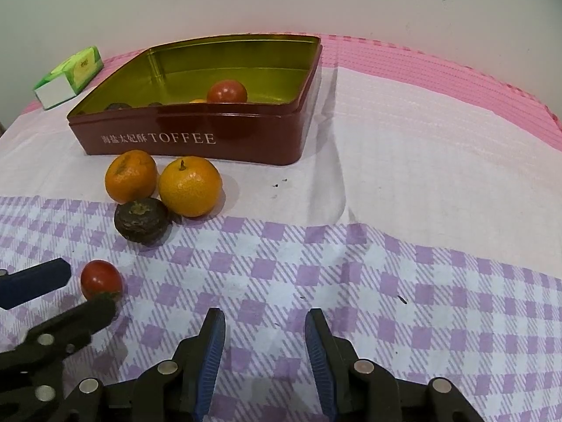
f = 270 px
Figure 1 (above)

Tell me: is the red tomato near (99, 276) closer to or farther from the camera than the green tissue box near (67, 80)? closer
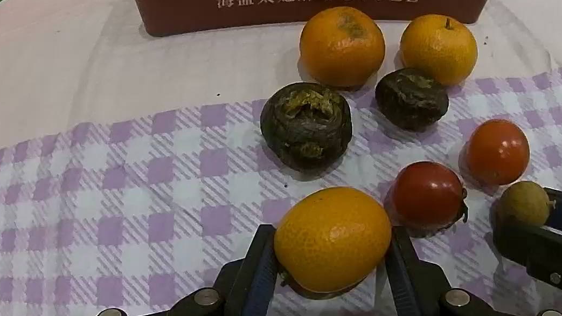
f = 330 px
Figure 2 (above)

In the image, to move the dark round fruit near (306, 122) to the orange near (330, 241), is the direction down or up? down
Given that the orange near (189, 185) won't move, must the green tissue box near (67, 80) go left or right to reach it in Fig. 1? right
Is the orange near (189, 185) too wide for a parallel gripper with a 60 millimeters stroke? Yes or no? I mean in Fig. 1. no
